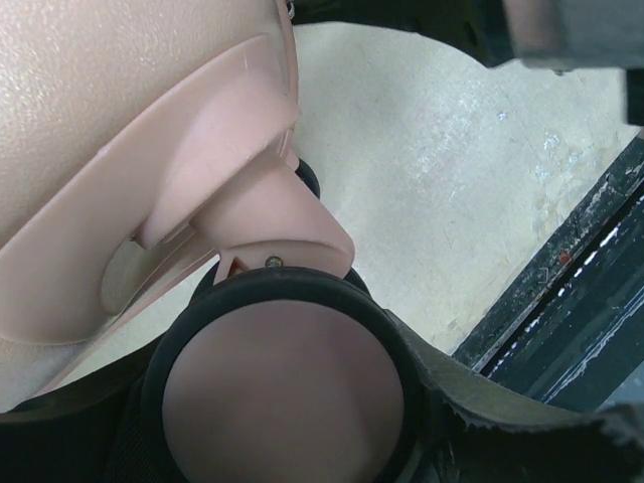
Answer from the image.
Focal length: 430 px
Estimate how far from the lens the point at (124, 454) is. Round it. About 8 cm from the camera.
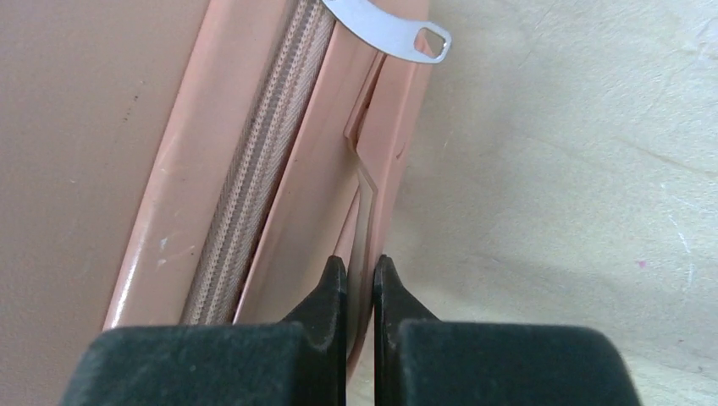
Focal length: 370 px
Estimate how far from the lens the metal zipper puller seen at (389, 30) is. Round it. About 11 cm from the camera.
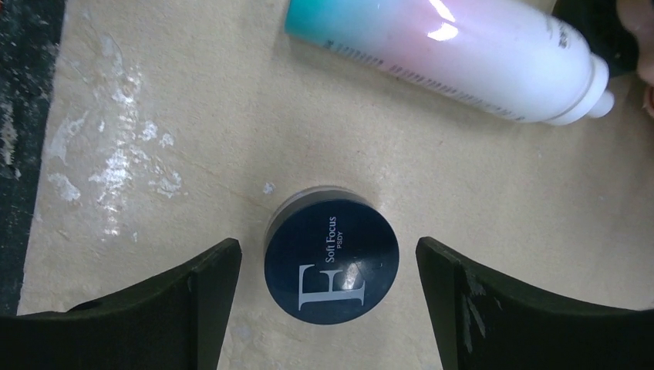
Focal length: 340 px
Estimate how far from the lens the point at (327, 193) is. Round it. About 16 cm from the camera.
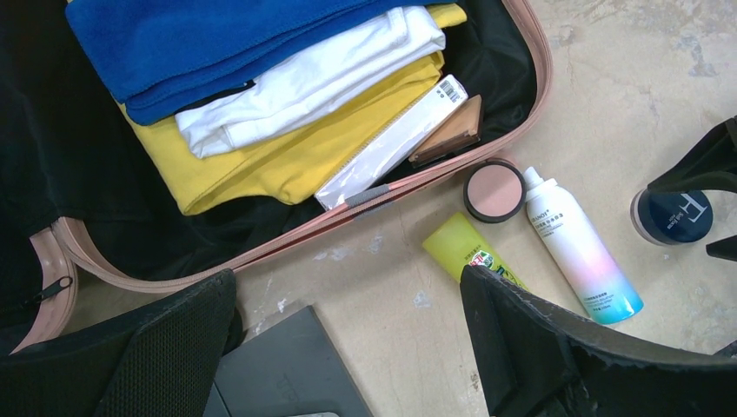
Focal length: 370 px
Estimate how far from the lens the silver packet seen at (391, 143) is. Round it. About 33 cm from the camera.
